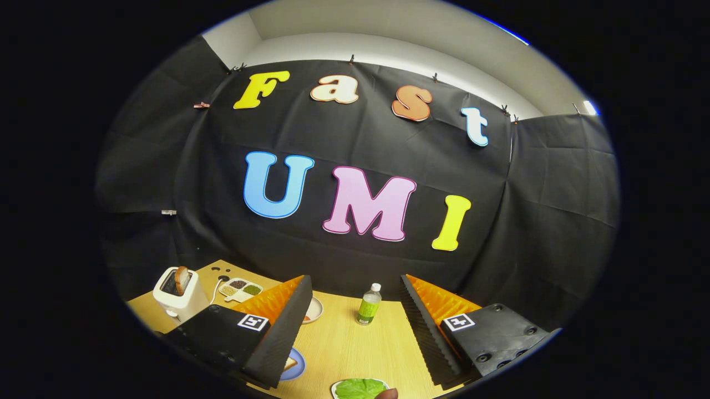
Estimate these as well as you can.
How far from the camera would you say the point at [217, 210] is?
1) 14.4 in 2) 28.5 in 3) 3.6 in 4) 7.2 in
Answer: 2
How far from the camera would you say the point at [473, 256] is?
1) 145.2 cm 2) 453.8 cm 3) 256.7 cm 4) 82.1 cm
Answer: 4
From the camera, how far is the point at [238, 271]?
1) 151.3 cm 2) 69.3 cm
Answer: 2
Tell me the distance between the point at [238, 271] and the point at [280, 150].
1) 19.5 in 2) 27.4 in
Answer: 2
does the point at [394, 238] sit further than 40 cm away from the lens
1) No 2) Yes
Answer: 2
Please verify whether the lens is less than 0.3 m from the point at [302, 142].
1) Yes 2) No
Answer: 2
